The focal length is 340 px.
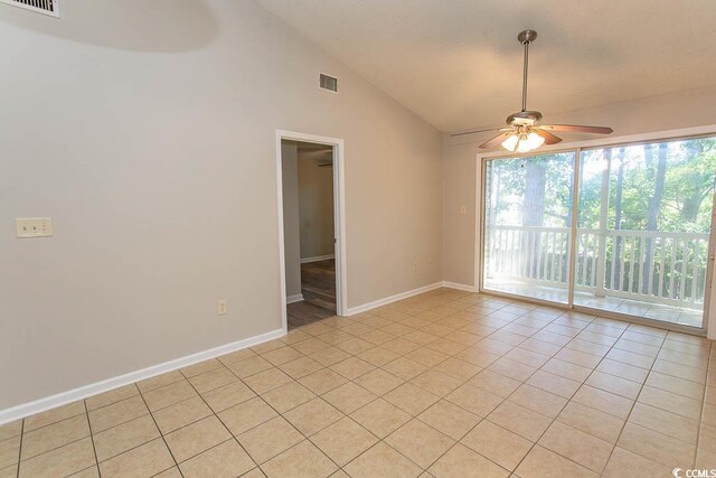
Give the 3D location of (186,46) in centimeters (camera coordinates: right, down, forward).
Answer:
(-140, -157, 280)

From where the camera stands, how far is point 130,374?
267 cm

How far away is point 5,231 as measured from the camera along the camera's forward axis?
2180 mm

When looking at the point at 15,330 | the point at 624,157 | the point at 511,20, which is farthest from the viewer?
the point at 624,157

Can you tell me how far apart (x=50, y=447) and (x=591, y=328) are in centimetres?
469

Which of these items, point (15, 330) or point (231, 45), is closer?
point (15, 330)

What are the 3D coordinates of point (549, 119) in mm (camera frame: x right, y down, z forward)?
(2395, -1495, 4277)

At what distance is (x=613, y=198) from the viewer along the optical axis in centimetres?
435

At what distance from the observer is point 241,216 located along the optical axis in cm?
321

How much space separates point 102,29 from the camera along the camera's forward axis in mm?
2426

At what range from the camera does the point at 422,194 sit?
5.11 metres

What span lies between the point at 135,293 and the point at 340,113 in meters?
2.72

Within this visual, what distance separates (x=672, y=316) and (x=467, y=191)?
2850 mm

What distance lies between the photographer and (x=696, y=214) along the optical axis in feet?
12.3

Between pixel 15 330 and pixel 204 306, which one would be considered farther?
pixel 204 306

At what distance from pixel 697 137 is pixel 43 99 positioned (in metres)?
5.62

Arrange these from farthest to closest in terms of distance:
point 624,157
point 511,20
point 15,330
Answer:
1. point 624,157
2. point 511,20
3. point 15,330

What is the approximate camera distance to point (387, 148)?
4.51 metres

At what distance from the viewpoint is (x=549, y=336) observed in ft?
11.6

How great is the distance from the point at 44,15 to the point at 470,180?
4760 millimetres

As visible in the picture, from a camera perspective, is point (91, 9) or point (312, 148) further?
point (312, 148)

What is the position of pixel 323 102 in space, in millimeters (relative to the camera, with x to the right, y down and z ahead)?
(-373, -1494, 3750)

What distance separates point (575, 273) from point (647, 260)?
885mm
